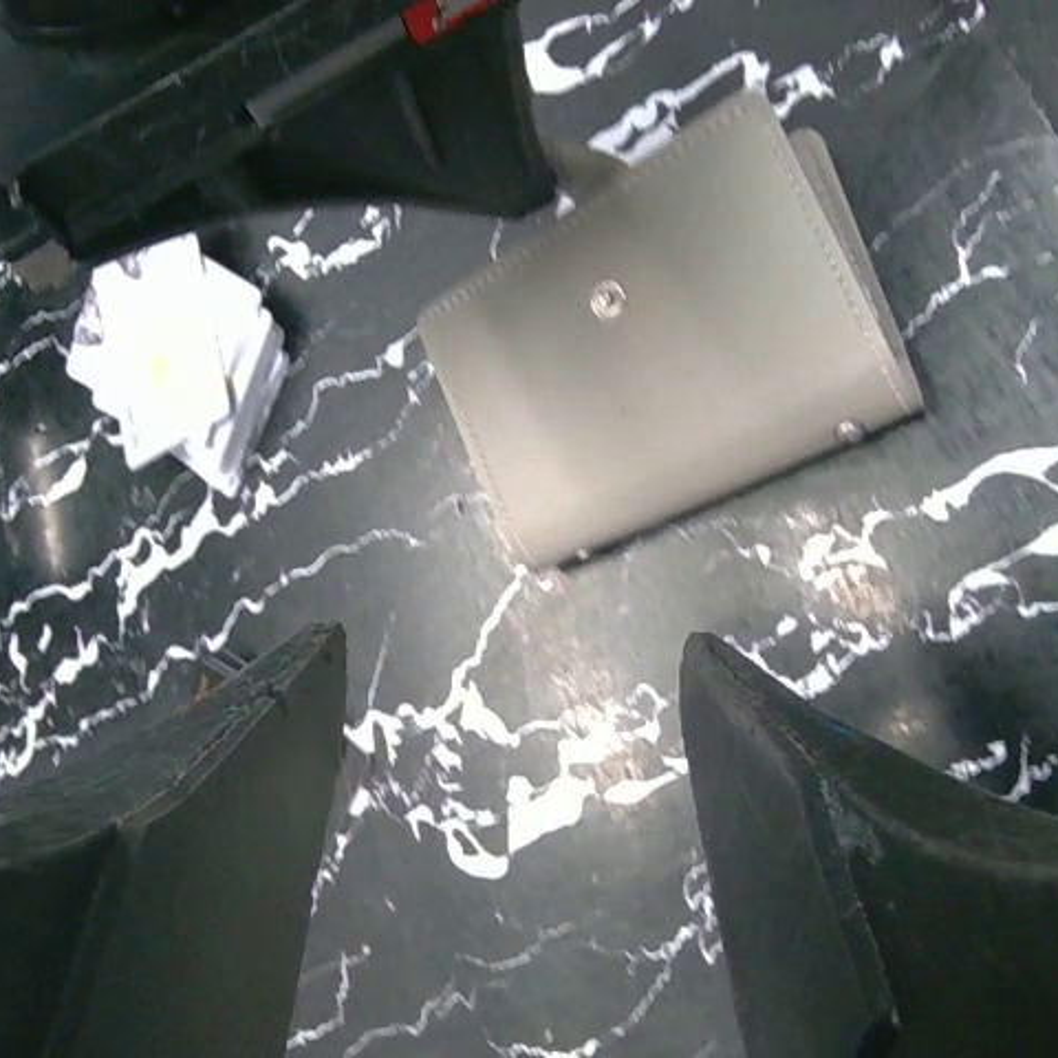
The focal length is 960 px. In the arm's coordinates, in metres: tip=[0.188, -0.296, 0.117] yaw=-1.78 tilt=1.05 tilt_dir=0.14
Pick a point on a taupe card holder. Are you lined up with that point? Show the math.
Taupe card holder: pixel (666, 353)
Where the gripper would land if lowered straight down: (722, 635)
Gap right in the image ≈ -0.005 m
Gap up in the image ≈ 0.066 m
Image right, in the arm's axes = (cos(yaw), sin(yaw)) = (cos(-1.78), sin(-1.78)) = (-0.208, -0.978)
Image up, in the arm's axes = (-sin(yaw), cos(yaw)) = (0.978, -0.208)
Move = gap right × image right + gap up × image up = -0.005 × (-0.208, -0.978) + 0.066 × (0.978, -0.208) = (0.066, -0.009) m
Goal = tip + move = (0.188, -0.296) + (0.066, -0.009) = (0.254, -0.305) m
Length of the move = √(0.066² + (-0.009)²) = 0.067 m
Lined up (within 0.02 m)? 0.067 ≥ 0.02, so no
